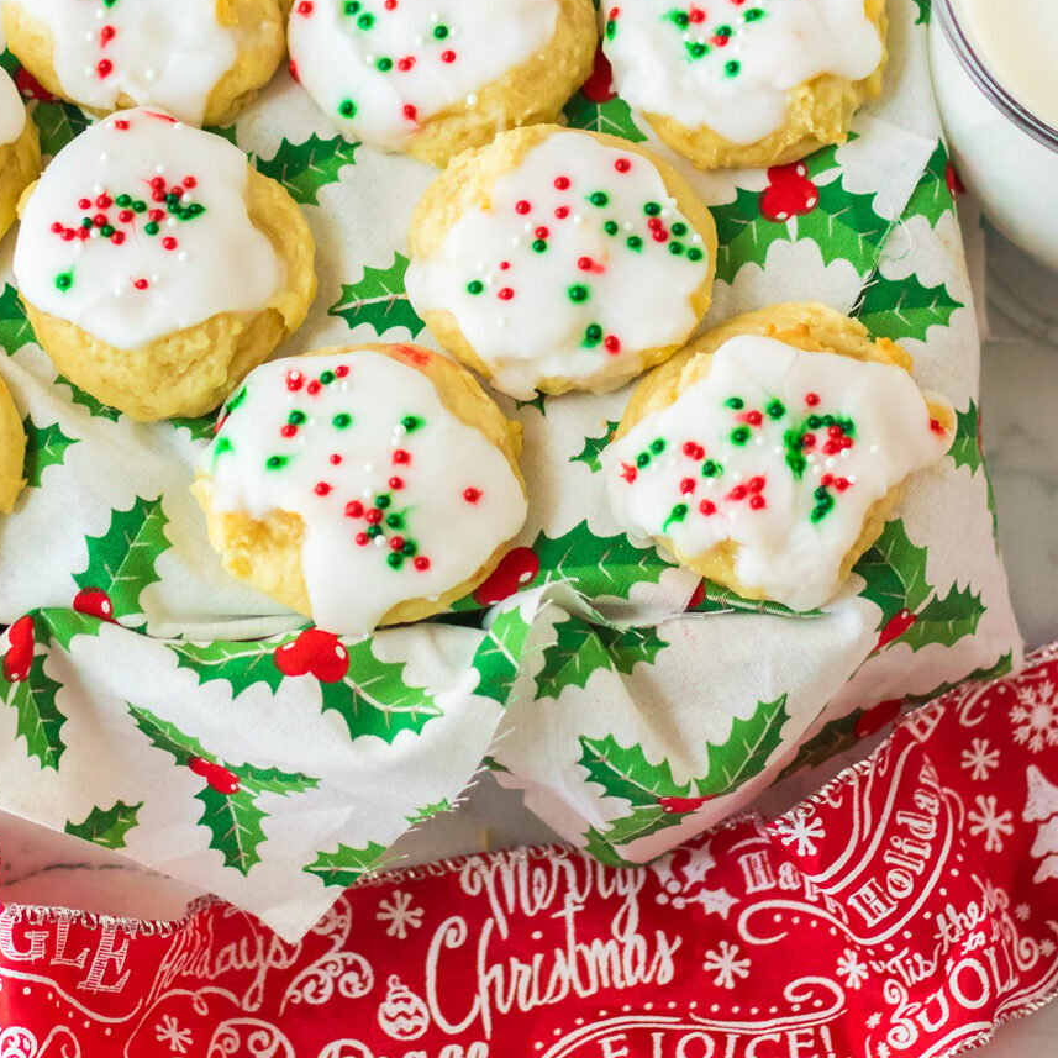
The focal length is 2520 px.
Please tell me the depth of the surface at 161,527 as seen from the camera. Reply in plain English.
Its depth is about 0.48 m.

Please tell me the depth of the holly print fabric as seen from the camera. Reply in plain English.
About 0.48 m.

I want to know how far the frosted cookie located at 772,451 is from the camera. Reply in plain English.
About 0.46 m.

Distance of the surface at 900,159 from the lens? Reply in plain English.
Close to 0.49 m.

